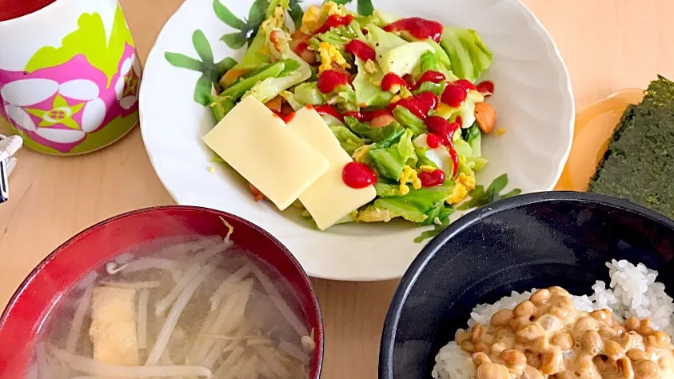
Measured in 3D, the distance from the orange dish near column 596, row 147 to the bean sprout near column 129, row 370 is 23.5 cm.
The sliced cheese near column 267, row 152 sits 38.8 cm from the camera.
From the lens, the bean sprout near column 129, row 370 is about 33.2 cm away.
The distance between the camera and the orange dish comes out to 43.1 cm.
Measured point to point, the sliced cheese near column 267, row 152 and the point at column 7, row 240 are 11.6 cm apart.
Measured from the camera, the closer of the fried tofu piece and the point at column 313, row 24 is the fried tofu piece.
